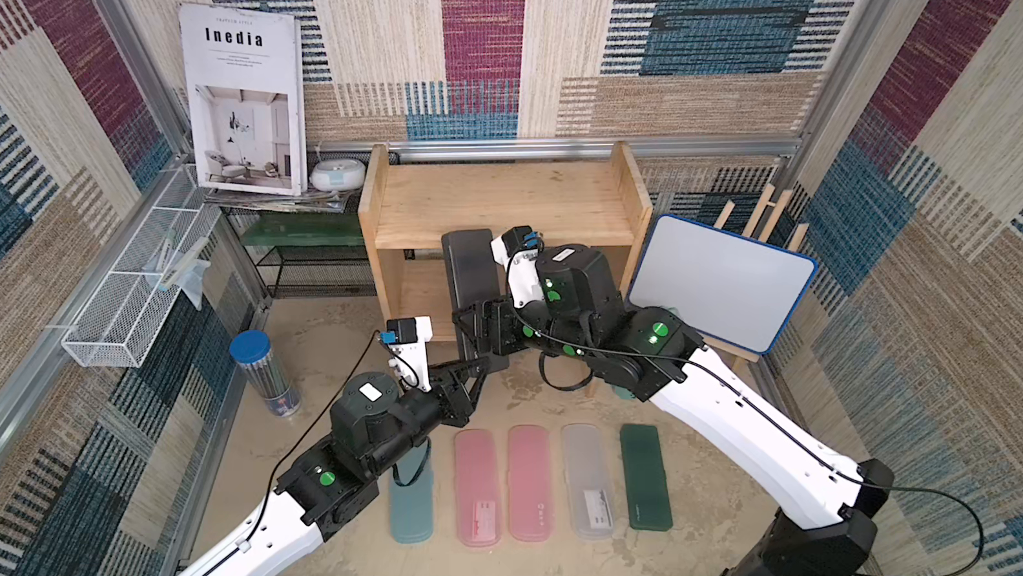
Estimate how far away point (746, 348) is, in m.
0.999
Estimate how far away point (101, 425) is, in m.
0.741
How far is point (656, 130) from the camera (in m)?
0.960
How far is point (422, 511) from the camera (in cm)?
88.2
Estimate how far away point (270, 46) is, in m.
0.763
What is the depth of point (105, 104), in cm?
76.3
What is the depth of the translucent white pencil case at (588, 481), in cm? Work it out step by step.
Edge pixels: (582, 423), (595, 539)
True span ≈ 21.8 cm
Span in pixels = sqrt((595 - 582)^2 + (539 - 423)^2) = 117 px
Focal length ≈ 490 px
Depth = focal length * true span / span in pixels = 490 * 21.8 / 117 = 91.3 cm
